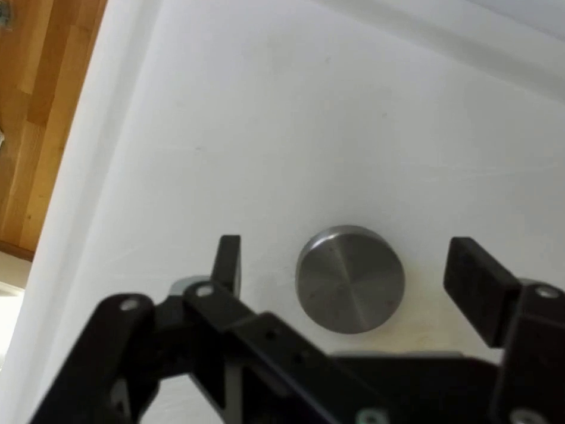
| width across the round grey metal cap | 4.4 centimeters |
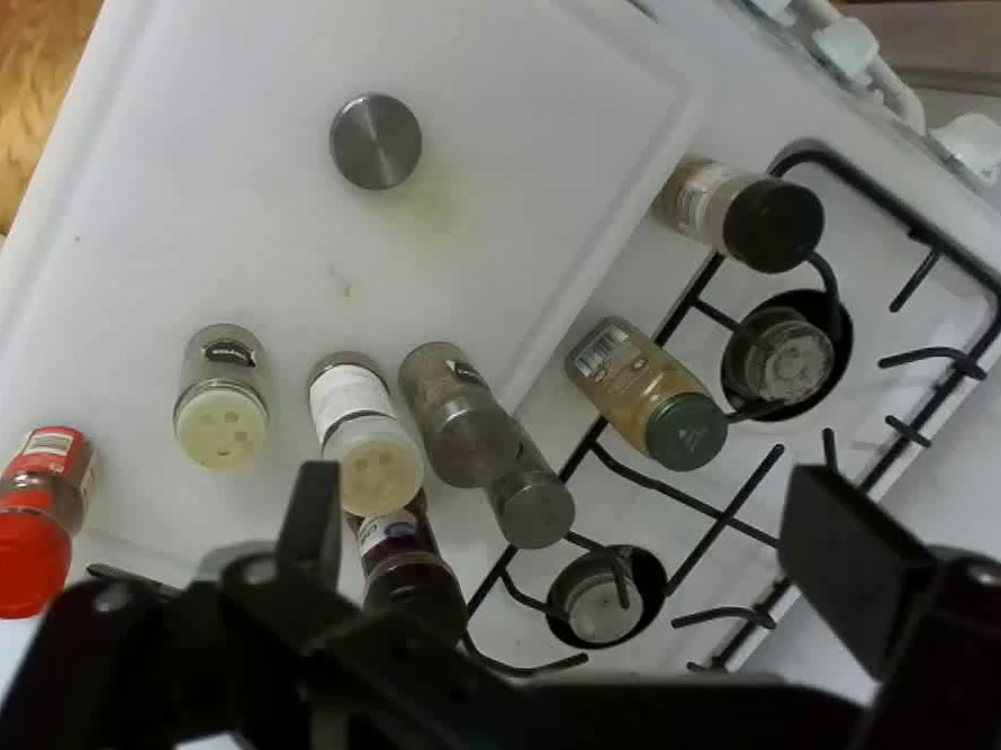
| width across the grey cap | 4.5 centimeters |
